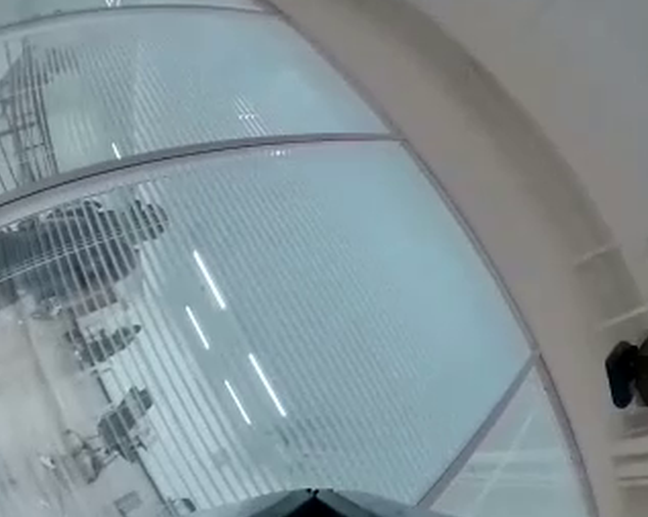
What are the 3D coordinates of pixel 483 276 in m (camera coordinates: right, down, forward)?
(0.660, 0.054, 1.218)

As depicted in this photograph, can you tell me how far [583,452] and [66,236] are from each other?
2151mm

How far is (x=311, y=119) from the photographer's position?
1.15 m

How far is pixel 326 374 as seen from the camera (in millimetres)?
680

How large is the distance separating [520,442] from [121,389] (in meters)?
1.25

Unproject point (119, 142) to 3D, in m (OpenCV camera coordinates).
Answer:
(-0.527, -0.333, 0.739)

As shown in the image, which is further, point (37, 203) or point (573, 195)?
point (573, 195)

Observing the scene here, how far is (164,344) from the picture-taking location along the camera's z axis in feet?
1.79

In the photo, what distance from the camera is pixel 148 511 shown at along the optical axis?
368 mm

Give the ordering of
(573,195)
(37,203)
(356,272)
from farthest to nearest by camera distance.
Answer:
(573,195) → (356,272) → (37,203)

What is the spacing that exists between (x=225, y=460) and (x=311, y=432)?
198 mm

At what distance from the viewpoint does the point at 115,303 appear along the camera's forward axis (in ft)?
1.78

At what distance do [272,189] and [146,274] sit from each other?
428 millimetres

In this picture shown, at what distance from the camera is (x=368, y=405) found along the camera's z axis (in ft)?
2.27

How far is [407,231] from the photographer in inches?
43.01

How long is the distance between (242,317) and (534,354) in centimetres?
124.7

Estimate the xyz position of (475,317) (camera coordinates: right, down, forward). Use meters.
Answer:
(0.558, 0.198, 1.062)

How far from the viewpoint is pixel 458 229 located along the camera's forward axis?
4.212ft

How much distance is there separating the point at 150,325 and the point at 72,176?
1.411ft

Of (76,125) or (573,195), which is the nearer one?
(76,125)

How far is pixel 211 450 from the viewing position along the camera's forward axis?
0.48 metres

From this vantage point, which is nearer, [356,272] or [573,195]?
[356,272]

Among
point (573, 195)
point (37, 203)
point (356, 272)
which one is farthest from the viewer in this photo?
point (573, 195)
